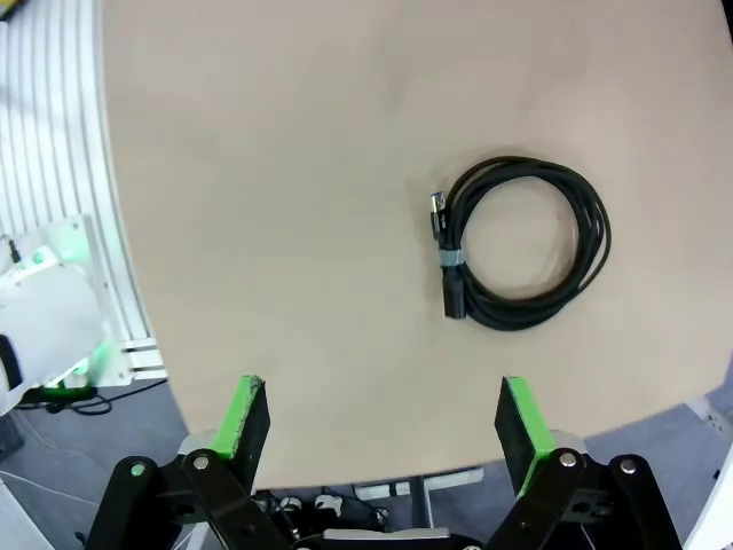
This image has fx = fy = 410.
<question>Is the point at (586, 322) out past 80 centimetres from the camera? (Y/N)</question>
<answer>N</answer>
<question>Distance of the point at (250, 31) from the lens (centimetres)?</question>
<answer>I'd estimate 25.9 centimetres.</answer>
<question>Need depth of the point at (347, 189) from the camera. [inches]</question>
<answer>The depth is 11.6 inches.</answer>
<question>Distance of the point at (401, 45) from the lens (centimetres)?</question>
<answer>It's 26.4 centimetres away.</answer>
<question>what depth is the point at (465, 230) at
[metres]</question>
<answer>Somewhere near 0.302 metres.</answer>
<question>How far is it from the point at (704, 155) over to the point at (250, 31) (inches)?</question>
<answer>About 15.8 inches.</answer>
